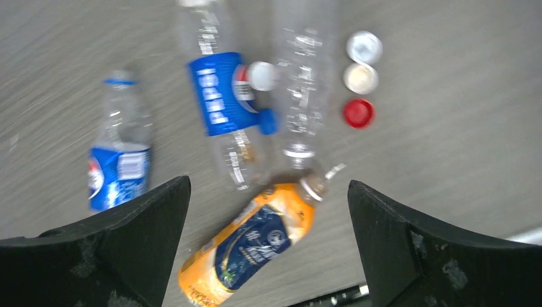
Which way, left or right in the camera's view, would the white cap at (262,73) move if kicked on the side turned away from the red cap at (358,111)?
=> Right.
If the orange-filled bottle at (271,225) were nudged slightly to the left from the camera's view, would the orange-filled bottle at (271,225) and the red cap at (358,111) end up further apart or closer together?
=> Further apart.
